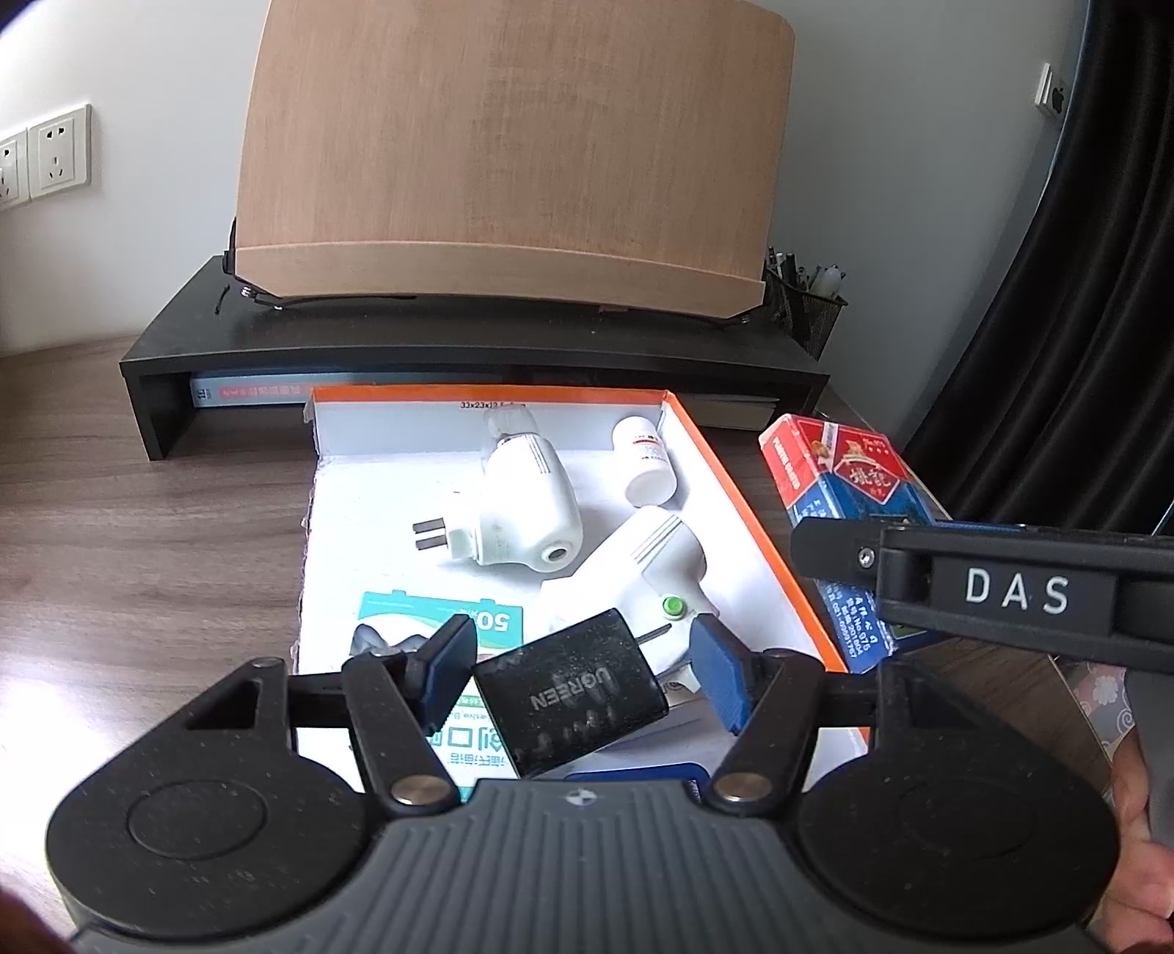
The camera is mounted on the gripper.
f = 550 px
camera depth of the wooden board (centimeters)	30.2
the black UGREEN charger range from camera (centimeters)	12.3
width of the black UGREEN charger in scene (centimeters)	3.9
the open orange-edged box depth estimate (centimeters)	31.2
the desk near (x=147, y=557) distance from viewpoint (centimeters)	23.0
